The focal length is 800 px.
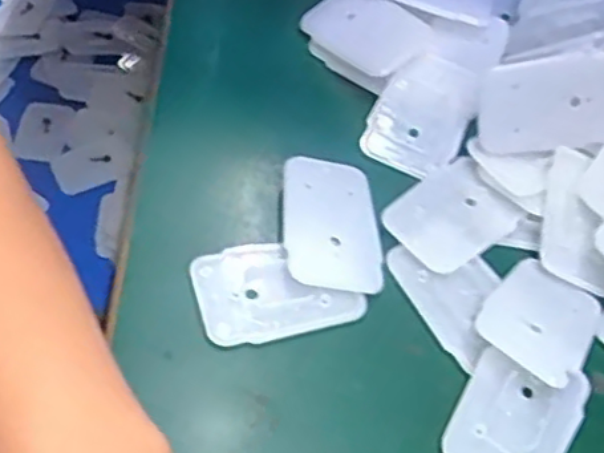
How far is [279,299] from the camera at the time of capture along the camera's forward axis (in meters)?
0.332

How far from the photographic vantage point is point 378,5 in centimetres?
43.4

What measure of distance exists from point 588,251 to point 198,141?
251 mm

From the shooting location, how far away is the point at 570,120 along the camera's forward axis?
1.284 ft

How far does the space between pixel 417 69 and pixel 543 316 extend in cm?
14.7

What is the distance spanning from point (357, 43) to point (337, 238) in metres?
0.125

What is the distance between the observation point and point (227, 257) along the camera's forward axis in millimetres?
343

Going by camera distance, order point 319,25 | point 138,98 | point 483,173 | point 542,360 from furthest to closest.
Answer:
point 138,98
point 319,25
point 483,173
point 542,360

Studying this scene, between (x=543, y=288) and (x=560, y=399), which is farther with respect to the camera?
(x=543, y=288)

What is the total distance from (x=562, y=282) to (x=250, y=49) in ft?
0.682

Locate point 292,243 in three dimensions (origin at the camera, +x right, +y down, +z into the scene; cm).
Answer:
(-0.4, 0.8, 34.8)

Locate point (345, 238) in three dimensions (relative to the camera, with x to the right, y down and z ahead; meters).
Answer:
(0.019, 0.005, 0.353)

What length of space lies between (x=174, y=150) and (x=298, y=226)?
0.646ft

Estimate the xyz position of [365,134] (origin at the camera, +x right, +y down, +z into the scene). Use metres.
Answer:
(0.032, -0.046, 0.402)

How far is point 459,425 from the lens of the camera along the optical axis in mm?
310

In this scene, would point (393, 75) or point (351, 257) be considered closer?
point (351, 257)

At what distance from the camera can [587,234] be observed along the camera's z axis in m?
0.369

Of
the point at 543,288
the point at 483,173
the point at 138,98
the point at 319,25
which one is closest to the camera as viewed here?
the point at 543,288

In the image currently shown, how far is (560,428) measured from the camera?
315mm

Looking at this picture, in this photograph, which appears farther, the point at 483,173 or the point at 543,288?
the point at 483,173

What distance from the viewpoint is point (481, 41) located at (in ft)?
1.407

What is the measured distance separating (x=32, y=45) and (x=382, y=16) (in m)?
0.469

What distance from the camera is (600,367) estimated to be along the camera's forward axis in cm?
34.6
